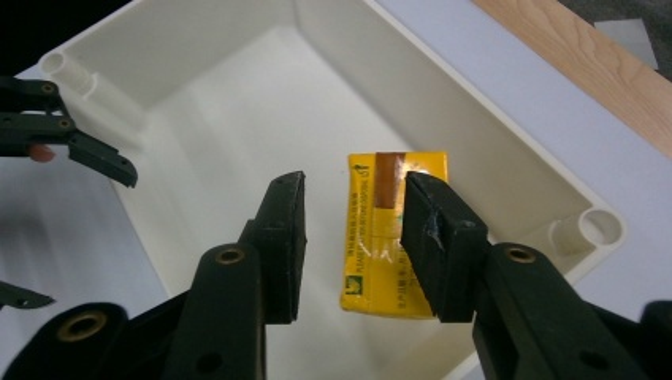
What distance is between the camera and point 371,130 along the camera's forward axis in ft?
0.871

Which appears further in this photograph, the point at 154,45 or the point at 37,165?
the point at 37,165

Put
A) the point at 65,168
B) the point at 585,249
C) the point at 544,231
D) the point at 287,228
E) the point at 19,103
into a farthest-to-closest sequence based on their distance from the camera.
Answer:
the point at 65,168 > the point at 19,103 > the point at 544,231 > the point at 585,249 > the point at 287,228

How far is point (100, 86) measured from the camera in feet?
0.824

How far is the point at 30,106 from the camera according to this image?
0.211 metres

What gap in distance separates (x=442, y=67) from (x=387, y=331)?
0.160 metres

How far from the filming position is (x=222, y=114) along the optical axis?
292 mm

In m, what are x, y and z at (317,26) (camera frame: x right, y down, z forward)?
(-0.015, -0.136, 0.286)

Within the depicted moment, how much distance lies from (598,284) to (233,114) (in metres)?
0.287

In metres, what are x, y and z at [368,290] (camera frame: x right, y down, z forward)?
(0.013, 0.038, 0.131)

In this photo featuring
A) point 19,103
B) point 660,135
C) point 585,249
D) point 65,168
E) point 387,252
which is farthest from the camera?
point 65,168

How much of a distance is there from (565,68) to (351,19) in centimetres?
18.9

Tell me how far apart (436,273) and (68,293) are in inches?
11.52

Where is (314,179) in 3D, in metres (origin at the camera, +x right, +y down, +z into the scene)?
(-0.016, -0.007, 0.259)

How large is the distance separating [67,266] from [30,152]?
10.5 centimetres

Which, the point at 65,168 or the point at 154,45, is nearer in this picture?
the point at 154,45

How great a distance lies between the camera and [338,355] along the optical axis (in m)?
0.213

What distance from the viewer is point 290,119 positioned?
0.281m

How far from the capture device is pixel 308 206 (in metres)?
0.252

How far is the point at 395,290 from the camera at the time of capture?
12.0cm

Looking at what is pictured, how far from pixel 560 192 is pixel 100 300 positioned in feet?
1.003

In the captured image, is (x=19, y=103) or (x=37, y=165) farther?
(x=37, y=165)

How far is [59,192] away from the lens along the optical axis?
0.291m
